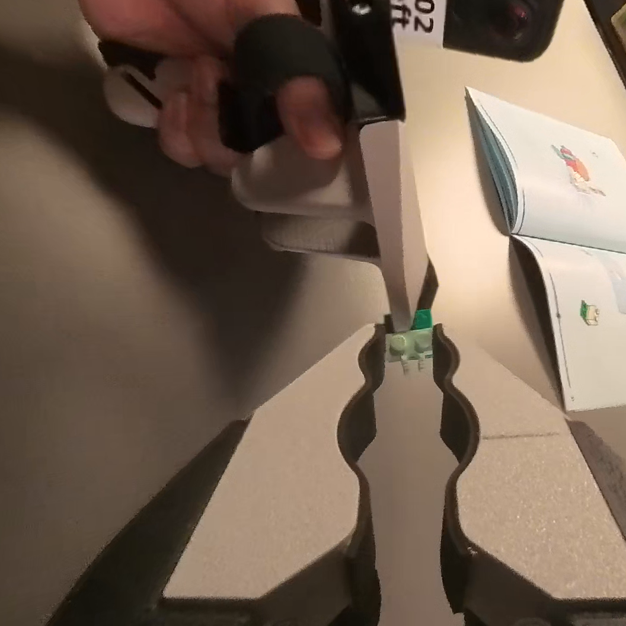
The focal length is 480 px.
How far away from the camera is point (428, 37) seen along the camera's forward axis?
234 millimetres

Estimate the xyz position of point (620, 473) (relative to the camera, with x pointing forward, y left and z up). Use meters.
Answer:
(0.070, -0.054, -0.028)

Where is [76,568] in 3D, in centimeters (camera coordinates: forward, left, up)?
(15.7, 7.0, -8.1)

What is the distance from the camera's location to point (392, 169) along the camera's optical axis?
0.153 m

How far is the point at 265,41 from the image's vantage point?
0.163 metres

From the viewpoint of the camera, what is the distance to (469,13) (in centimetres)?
21.8

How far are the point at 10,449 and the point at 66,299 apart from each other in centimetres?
5.5

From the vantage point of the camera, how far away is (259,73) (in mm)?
164

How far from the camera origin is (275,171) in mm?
171

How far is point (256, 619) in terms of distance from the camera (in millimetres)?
61

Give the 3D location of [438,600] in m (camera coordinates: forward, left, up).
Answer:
(0.180, -0.054, -0.122)

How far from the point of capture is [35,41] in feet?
0.806

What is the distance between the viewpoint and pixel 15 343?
185mm
